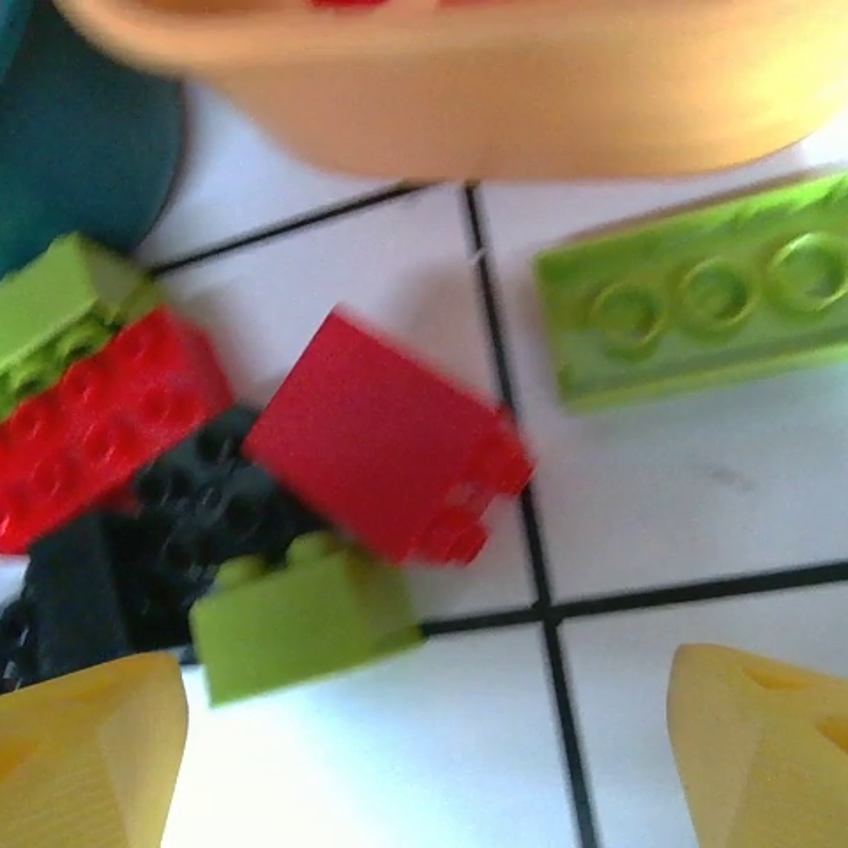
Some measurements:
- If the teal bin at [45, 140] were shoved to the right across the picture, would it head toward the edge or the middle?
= the middle
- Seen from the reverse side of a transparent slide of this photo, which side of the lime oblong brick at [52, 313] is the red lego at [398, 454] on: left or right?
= left
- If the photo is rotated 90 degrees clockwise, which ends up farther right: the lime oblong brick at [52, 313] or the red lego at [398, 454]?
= the lime oblong brick
